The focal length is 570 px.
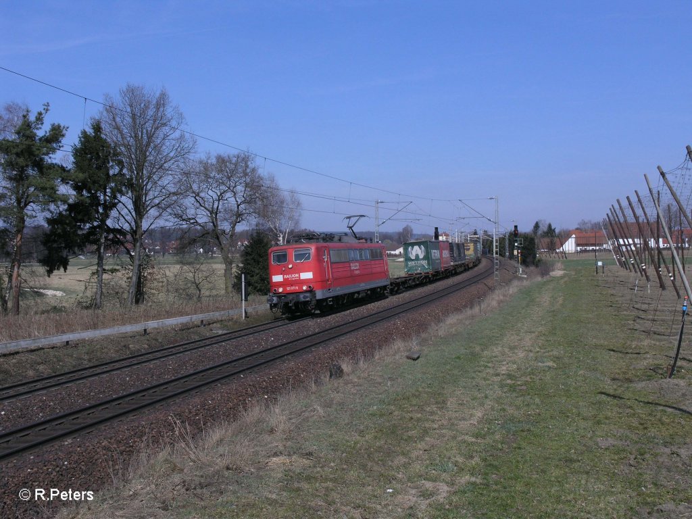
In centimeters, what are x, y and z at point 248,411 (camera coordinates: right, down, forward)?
(-164, 256, 952)

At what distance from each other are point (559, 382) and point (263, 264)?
90.3ft

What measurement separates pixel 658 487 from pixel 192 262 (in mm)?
35735

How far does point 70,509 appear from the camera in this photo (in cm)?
570

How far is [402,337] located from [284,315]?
334 inches

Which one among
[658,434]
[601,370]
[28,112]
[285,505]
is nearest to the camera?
[285,505]

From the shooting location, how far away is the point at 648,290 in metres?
26.4

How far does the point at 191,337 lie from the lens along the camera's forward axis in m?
19.4

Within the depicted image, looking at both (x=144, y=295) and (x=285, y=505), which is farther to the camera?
(x=144, y=295)

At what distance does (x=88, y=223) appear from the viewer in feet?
100

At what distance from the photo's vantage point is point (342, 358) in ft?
46.1

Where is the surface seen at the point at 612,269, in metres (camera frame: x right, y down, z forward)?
(24.61, 0.97, 52.41)

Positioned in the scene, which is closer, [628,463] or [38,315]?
[628,463]

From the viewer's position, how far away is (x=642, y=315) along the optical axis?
19297 mm

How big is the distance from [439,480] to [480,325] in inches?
531

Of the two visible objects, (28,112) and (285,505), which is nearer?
(285,505)

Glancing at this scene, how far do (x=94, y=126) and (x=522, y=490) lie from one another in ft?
104

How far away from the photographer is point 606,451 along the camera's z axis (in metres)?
6.59

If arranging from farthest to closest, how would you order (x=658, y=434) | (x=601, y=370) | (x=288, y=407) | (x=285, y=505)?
(x=601, y=370) > (x=288, y=407) > (x=658, y=434) > (x=285, y=505)

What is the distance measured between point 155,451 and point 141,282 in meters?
27.8

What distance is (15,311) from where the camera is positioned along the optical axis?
26.3 m

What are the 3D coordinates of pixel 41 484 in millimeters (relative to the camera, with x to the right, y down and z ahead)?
(-3542, 2614, 6605)

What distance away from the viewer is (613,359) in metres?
11.9
